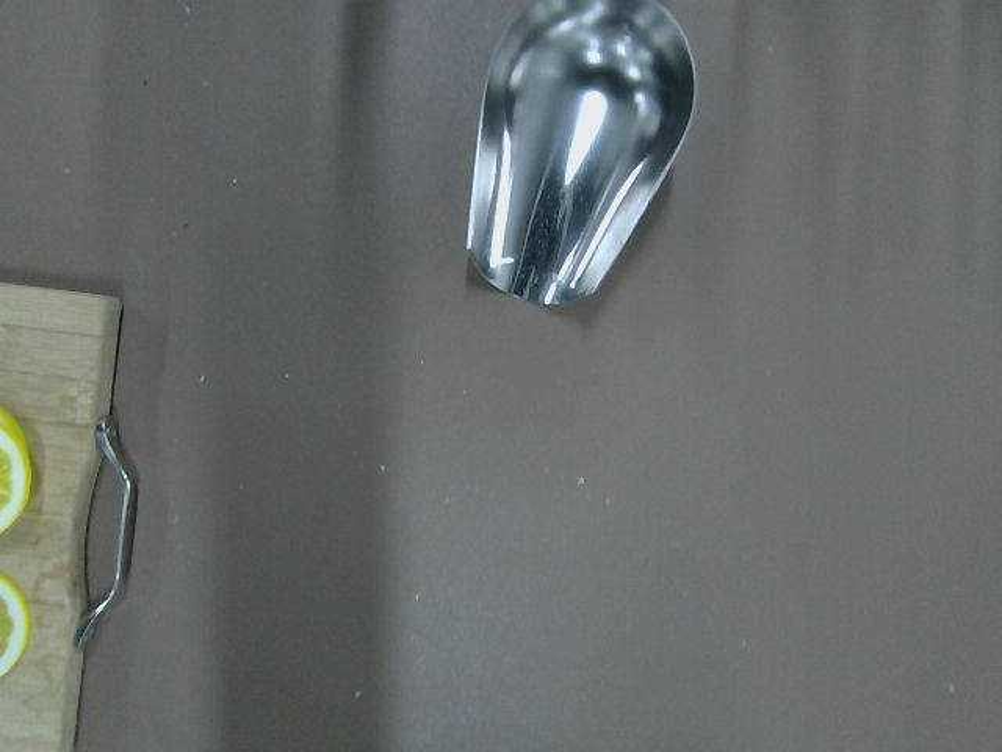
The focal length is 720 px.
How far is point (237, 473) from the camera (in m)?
0.37
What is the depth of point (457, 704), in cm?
37.7
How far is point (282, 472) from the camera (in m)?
0.37
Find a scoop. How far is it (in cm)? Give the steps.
Location: (589, 94)
Endpoints: (479, 135), (670, 162)
Span in the image = √((670 − 479)² + (162 − 135)²) = 193 px
Actual span ≈ 9.2 cm
Distance from the camera = focal length × actual span / span in the image = 720 × 9.2 / 193 = 34.3 cm
